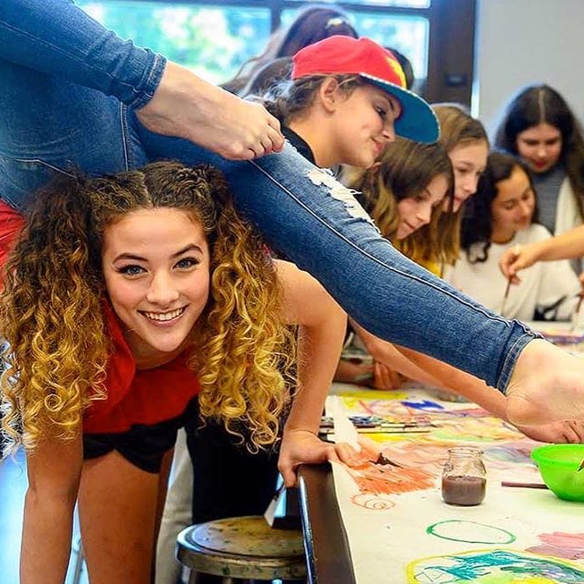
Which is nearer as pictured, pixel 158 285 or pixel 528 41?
pixel 158 285

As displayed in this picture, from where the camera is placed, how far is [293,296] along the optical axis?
194cm

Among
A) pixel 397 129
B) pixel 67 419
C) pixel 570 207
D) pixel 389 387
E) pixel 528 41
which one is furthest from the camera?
pixel 528 41

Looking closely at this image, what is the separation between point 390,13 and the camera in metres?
5.61

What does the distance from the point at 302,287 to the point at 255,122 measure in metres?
0.41

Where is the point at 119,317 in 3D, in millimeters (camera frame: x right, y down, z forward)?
(-236, 35, 1680)

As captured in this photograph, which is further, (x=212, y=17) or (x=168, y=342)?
(x=212, y=17)

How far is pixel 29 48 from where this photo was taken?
5.00 ft

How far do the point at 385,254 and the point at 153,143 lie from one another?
382 millimetres

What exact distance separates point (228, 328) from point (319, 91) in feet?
2.07

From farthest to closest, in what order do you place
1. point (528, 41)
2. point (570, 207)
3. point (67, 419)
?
point (528, 41) > point (570, 207) > point (67, 419)

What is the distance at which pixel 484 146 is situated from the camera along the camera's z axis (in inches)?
123

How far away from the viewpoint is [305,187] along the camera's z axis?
1671 millimetres

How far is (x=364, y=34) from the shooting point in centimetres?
566

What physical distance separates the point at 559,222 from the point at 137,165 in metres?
2.67

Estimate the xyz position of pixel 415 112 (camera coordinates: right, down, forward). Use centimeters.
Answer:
(22, -32, 213)

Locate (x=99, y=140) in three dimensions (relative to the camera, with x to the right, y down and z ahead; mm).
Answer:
(-261, -205, 1668)

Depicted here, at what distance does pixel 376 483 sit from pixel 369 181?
106cm

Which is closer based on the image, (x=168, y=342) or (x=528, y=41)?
(x=168, y=342)

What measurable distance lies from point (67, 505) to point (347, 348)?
4.68 feet

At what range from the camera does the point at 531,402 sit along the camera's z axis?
1.53 meters

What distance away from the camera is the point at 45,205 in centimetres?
165

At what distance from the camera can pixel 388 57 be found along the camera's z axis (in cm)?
219
